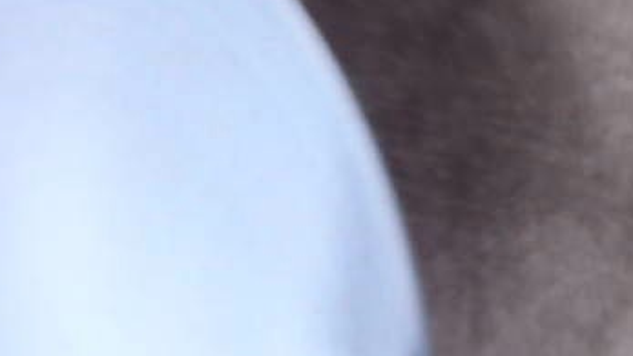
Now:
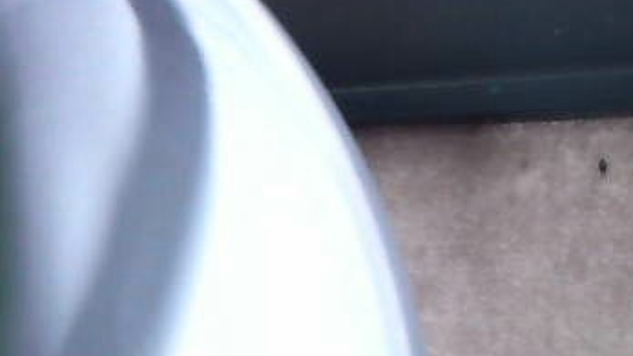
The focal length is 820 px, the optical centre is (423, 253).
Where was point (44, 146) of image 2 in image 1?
out of view
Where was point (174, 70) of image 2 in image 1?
out of view
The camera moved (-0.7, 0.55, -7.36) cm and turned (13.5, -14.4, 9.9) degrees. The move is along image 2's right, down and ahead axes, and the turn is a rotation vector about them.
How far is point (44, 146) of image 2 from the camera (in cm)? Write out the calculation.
Same point in image 1: out of view, so can't triangulate
Depth by eye ≈ 18.2 cm
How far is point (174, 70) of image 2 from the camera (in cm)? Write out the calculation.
Same point in image 1: out of view, so can't triangulate
Depth by eye ≈ 15.5 cm
